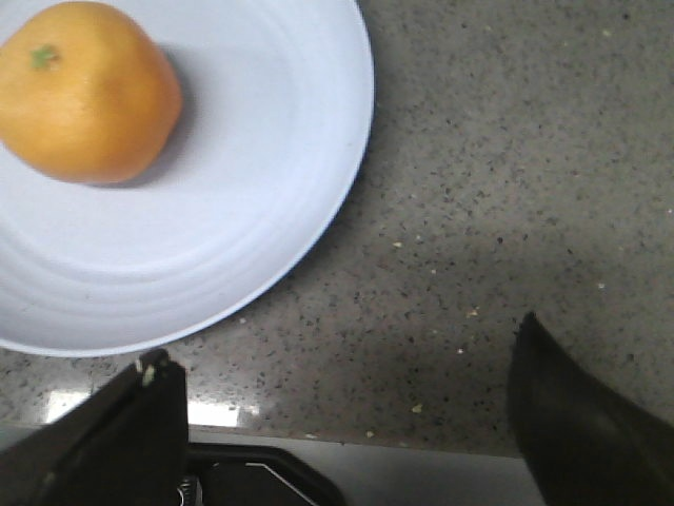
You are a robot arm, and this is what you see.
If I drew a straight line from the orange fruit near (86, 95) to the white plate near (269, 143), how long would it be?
around 8.2 cm

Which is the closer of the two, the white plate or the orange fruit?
the orange fruit

